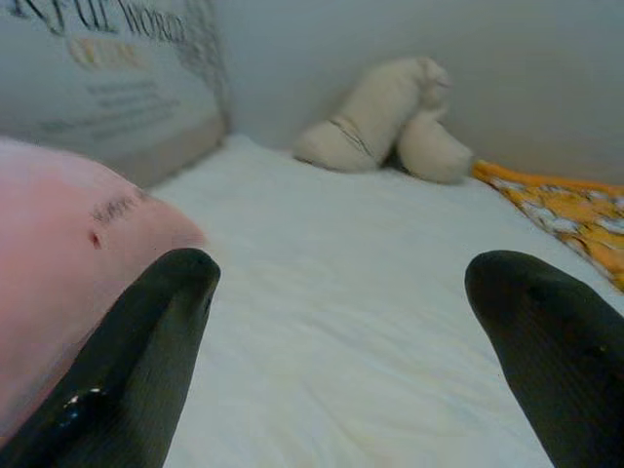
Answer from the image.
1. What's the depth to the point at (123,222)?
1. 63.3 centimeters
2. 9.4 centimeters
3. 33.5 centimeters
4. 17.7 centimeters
3
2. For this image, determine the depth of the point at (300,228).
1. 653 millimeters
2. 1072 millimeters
1
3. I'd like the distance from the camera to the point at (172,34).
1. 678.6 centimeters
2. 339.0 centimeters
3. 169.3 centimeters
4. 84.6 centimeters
4
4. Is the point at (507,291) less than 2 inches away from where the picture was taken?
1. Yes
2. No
2
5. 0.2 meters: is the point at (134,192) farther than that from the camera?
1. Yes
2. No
1
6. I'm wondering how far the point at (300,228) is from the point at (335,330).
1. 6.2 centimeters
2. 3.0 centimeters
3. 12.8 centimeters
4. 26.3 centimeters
4
